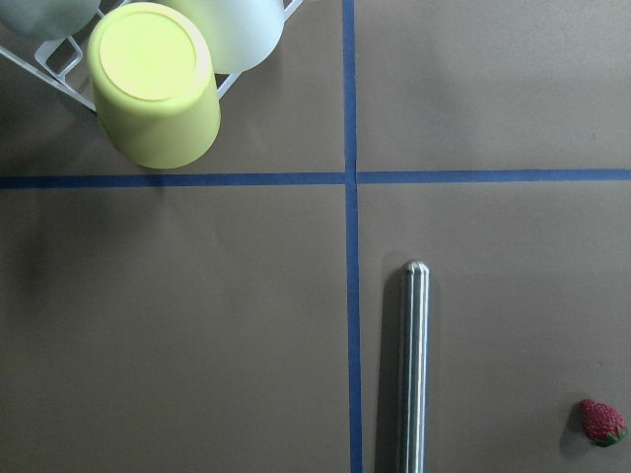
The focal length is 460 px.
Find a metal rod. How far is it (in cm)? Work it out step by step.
Position in the image: (415, 283)
Edges: (400, 366), (426, 367)
Span in the image = √((426 − 400)² + (367 − 366)²) = 26 px
Actual span ≈ 2.1 cm
Depth = focal length × actual span ÷ span in the image = 460 × 2.1 ÷ 26 = 37.2 cm
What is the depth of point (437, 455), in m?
0.376
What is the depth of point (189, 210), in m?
0.371
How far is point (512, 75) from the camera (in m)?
0.379
